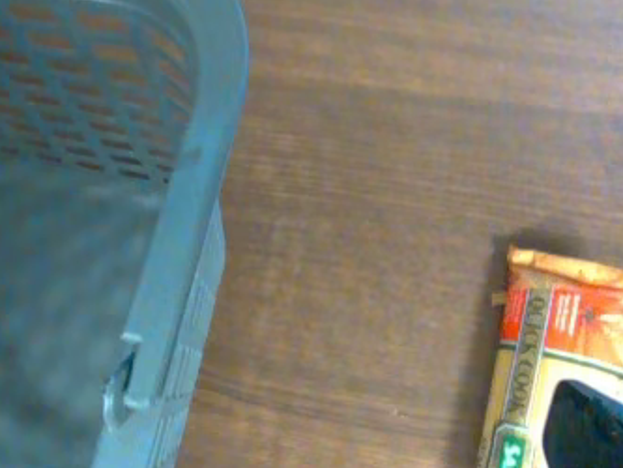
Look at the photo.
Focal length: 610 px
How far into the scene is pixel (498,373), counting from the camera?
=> 0.441 m
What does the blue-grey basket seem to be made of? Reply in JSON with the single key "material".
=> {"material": "plastic"}
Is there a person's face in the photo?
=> No, there isn't.
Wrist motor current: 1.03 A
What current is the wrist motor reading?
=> 1.03 A
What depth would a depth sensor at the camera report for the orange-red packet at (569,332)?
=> 0.418 m
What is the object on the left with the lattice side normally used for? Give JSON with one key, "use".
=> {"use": "holding or carrying things"}
